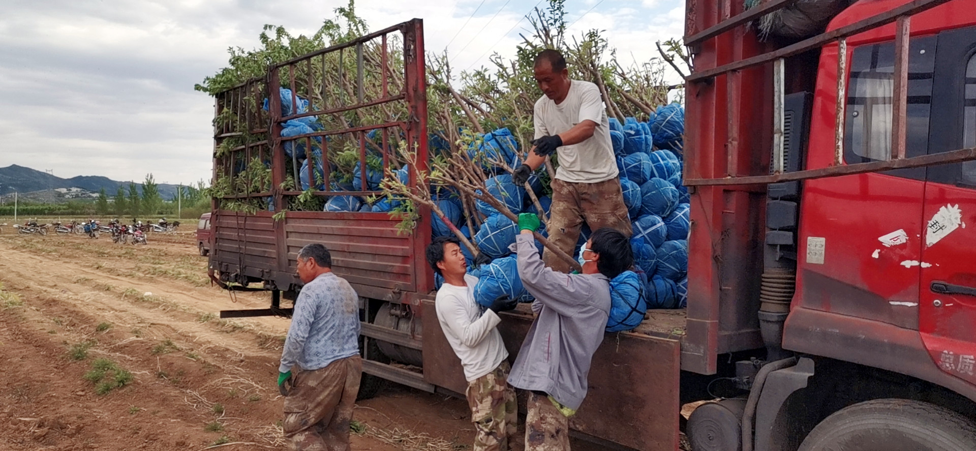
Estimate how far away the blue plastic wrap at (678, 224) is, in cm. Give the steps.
Edges: (679, 204), (679, 239)
True size ≈ 21.1 cm
Size in the image = 239 − 204 = 35 px
Focal length ≈ 700 px
Distance from the camera = focal length × true size ÷ size in the image = 700 × 21.1 ÷ 35 = 422.0 cm
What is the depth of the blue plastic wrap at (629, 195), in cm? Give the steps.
Edges: (625, 177), (634, 218)
True size ≈ 24.3 cm
Size in the image = √((634 − 625)² + (218 − 177)²) = 42 px
Distance from the camera = focal length × true size ÷ size in the image = 700 × 24.3 ÷ 42 = 405.0 cm
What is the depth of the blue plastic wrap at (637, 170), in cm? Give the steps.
Edges: (638, 152), (638, 183)
True size ≈ 19.3 cm
Size in the image = 183 − 152 = 31 px
Distance from the camera = focal length × true size ÷ size in the image = 700 × 19.3 ÷ 31 = 435.8 cm
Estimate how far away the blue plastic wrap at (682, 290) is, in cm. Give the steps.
Edges: (682, 277), (682, 308)
True size ≈ 17.8 cm
Size in the image = 308 − 277 = 31 px
Distance from the camera = focal length × true size ÷ size in the image = 700 × 17.8 ÷ 31 = 401.9 cm
